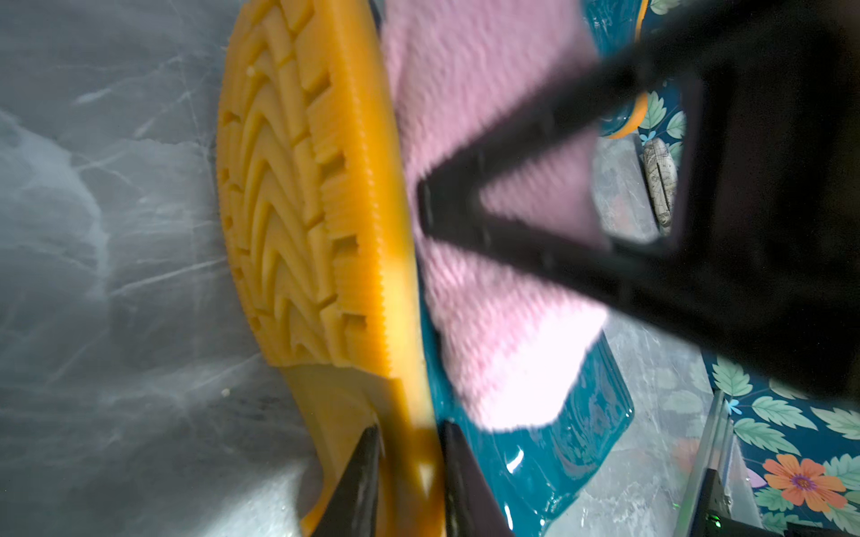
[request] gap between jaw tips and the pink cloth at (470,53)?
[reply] The gap is 0.098 m.
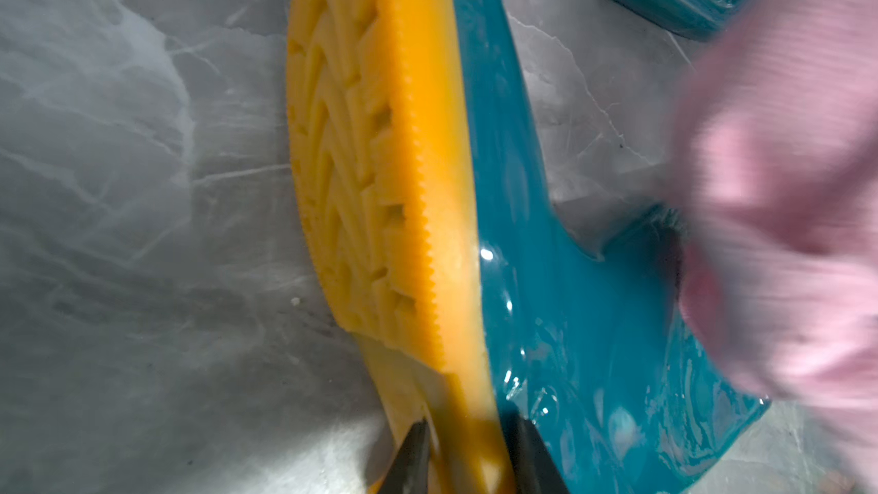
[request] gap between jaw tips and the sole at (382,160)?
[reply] The gap is 0.074 m.
